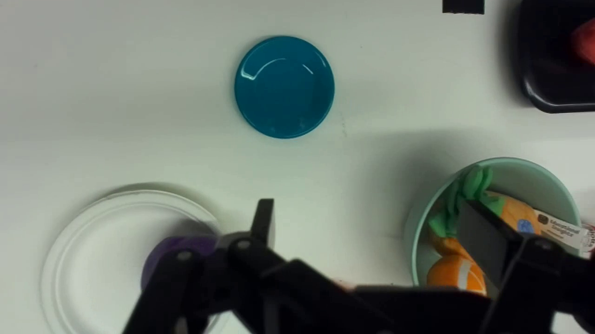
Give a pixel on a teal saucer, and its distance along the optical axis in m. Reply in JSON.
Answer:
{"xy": [284, 88], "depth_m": 0.344}

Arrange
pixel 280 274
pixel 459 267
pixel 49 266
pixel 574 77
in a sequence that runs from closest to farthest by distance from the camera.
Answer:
pixel 280 274, pixel 459 267, pixel 49 266, pixel 574 77

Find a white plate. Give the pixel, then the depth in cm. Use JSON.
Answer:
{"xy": [93, 260], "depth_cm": 32.8}

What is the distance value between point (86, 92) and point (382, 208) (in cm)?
31.6

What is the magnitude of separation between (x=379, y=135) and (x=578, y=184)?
256 millimetres

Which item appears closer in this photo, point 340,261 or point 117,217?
point 117,217

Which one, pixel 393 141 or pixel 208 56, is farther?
pixel 393 141

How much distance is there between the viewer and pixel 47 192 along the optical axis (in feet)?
1.050

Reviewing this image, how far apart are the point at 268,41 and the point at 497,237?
0.904 ft

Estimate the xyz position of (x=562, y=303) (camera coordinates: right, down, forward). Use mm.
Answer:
(89, 46, 115)

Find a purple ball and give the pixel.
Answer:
(160,253)

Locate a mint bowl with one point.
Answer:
(413, 231)

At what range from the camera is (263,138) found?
1.140ft

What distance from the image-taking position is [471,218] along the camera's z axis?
0.147m

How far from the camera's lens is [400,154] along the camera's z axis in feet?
1.216

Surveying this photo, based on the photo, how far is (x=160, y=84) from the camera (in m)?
0.329

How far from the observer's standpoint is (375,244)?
1.226 feet

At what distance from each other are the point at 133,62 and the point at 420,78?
0.292 metres

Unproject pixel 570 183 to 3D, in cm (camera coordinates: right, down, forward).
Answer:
(32.1, 1.9, 40.4)

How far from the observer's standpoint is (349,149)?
362 mm

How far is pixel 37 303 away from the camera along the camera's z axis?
32.6 cm
